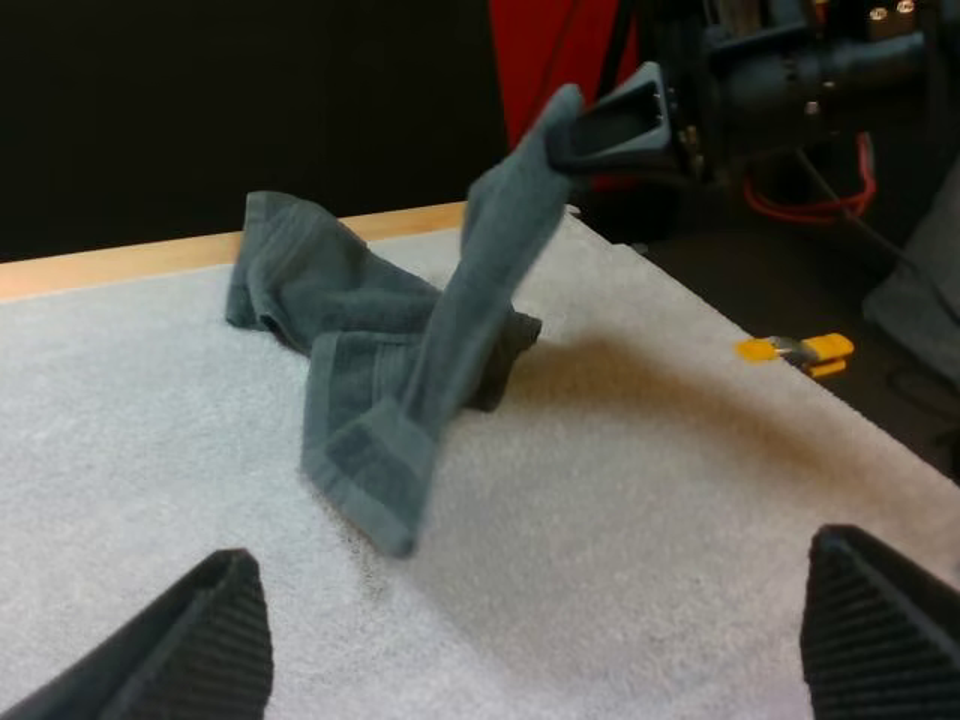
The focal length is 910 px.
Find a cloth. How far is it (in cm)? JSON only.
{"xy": [401, 356], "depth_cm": 67.0}
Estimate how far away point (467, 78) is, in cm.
115.5
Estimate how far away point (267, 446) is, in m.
0.605
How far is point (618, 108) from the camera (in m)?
0.452
